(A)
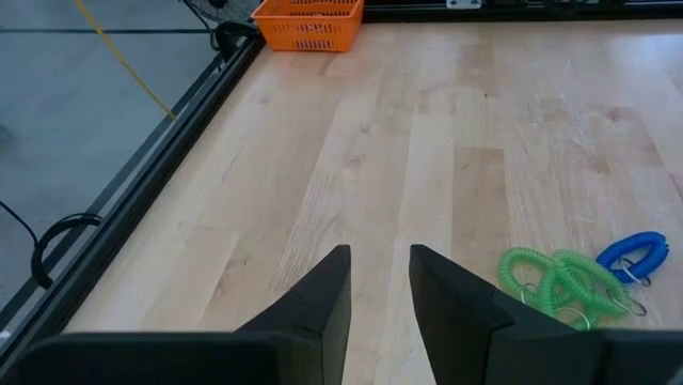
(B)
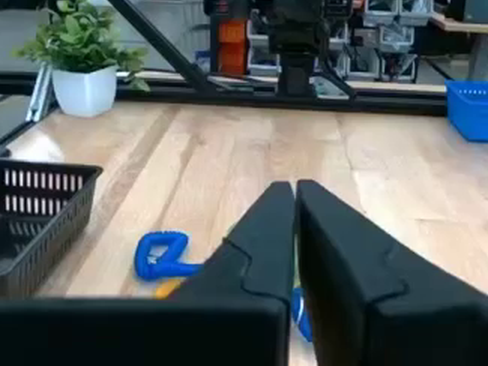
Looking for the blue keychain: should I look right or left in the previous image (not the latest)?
Right

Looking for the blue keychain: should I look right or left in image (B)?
Left

